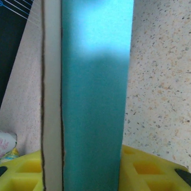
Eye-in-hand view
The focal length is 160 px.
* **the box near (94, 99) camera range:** 5.5 centimetres
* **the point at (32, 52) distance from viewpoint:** 42.9 centimetres
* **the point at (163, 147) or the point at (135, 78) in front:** the point at (163, 147)
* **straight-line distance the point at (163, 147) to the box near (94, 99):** 13.0 centimetres
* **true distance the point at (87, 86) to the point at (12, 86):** 48.9 centimetres
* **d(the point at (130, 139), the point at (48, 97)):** 15.1 centimetres
